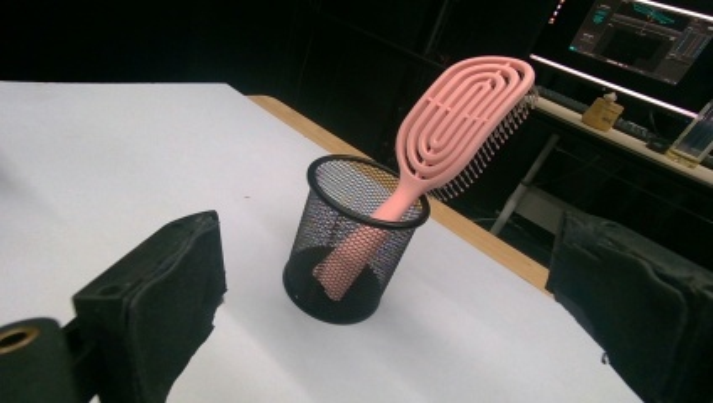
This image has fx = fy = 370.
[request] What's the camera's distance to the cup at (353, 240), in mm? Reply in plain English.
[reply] From the lens, the cup at (353, 240) is about 234 mm away.
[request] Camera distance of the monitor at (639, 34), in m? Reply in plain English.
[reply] The z-distance from the camera to the monitor at (639, 34) is 1.244 m.
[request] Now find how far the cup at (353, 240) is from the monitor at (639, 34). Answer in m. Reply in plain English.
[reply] The distance from the monitor at (639, 34) to the cup at (353, 240) is 1.526 m.
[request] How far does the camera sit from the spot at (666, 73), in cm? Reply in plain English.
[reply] The range from the camera to the spot at (666, 73) is 123.6 cm.
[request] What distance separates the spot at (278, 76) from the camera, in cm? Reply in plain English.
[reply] The z-distance from the camera to the spot at (278, 76) is 147.3 cm.
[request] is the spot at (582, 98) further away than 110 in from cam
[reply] no
